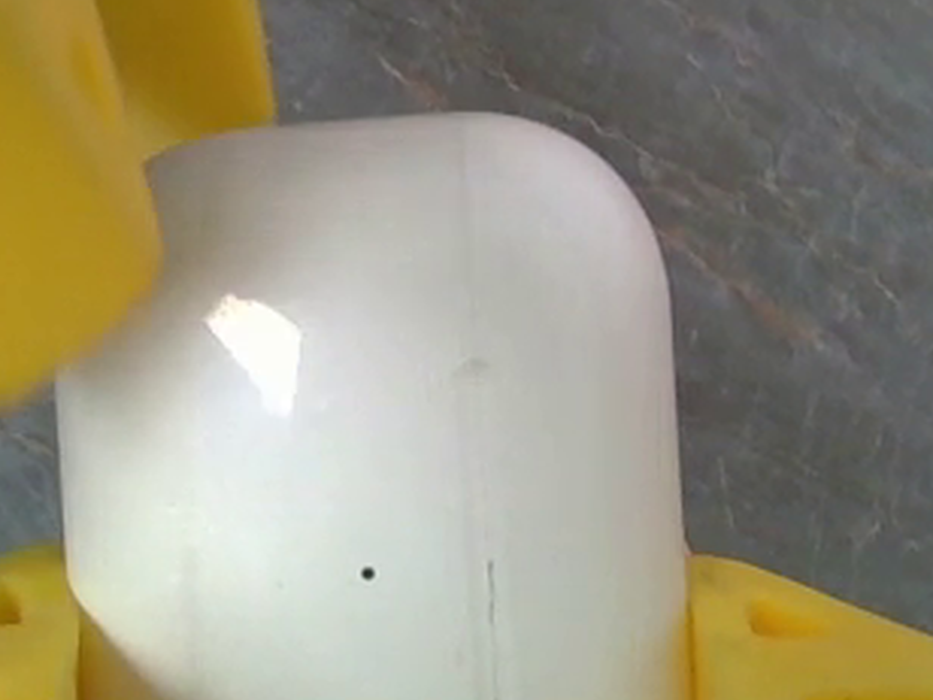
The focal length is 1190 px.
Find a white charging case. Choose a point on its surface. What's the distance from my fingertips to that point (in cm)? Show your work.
Where the fingertips would meet: pixel (410, 623), depth: about 9.3 cm
White charging case: pixel (371, 507), depth: about 7.6 cm
Forward = object depth - fingertip depth = 7.6 - 9.3 = -1.7 cm
Right of the fingertips: about -0.3 cm
Down from the fingertips: about -1.4 cm
Total distance = sqrt(forward^2 + right^2 + down^2) = sqrt((-1.7)^2 + (-0.3)^2 + (-1.4)^2) = 2.2 cm
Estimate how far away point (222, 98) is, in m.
0.135
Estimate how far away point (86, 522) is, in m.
0.079
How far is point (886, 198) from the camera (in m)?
0.440
